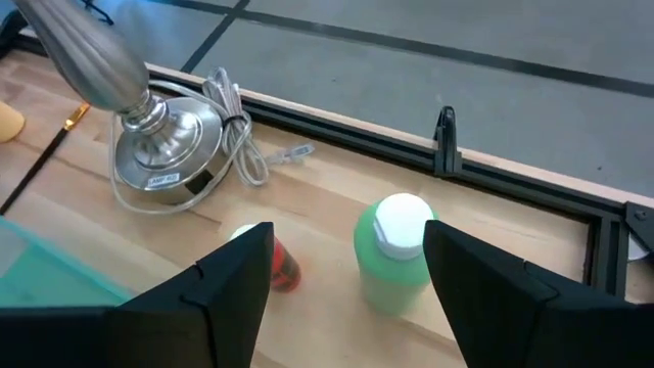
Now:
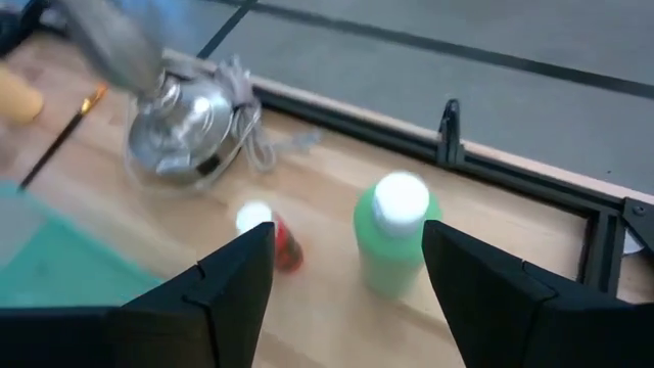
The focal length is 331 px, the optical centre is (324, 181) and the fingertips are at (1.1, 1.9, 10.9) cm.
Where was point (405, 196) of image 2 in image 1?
[403, 210]
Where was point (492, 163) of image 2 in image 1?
[490, 170]
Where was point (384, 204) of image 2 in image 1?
[383, 219]
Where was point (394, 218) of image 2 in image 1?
[395, 237]
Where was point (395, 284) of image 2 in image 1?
[398, 303]
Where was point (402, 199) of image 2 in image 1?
[401, 212]
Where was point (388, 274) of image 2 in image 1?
[390, 293]
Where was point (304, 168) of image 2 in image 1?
[298, 181]
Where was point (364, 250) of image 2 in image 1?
[364, 268]
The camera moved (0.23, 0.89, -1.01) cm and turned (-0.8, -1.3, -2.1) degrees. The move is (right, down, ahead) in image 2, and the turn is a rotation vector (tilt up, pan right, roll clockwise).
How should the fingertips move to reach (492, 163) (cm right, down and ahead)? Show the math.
Match in image 1: (490, 170)
Lens distortion: small
Without the rotation = (490, 170) rotated by (0.8, 1.3, 2.1) degrees = (500, 172)
Parallax in y = 172 - 163 = 9 px, too small to triangulate
Estimated depth ≈ 32.3 cm
Right of the camera = (x - centre x) * depth / focal length = (492 - 324) * 32.3 / 331 = 16.4 cm
Down from the camera = (y - centre y) * depth / focal length = (163 - 181) * 32.3 / 331 = -1.8 cm
Offset = (right, down, depth) - fingertips = (16.4, -1.8, 32.3) - (1.1, 1.9, 10.9) = (15.3, -3.7, 21.4) cm
Would closing now pinch that exact spot? no
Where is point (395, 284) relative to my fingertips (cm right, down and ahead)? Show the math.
Match in image 1: (398, 303)
Lens distortion: small
Without the rotation = (398, 303) rotated by (0.8, 1.3, 2.1) degrees = (401, 301)
Parallax in y = 301 - 284 = 17 px
Pixels from centre = 301 - 181 = 120 px
Depth = (focal length * move down - pixels from centre * move ahead) / parallax = (331 * 0.89 - 120 * (-1.01)) / 17 = (294.59 - (-121.2)) / 17 = 415.79 / 17 = 24.5 cm
Right of the camera = (x - centre x) * depth / focal length = (395 - 324) * 24.5 / 331 = 5.3 cm
Down from the camera = (y - centre y) * depth / focal length = (284 - 181) * 24.5 / 331 = 7.6 cm
Offset = (right, down, depth) - fingertips = (5.3, 7.6, 24.5) - (1.1, 1.9, 10.9) = (4.2, 5.7, 13.6) cm
Would closing now pinch that exact spot? no
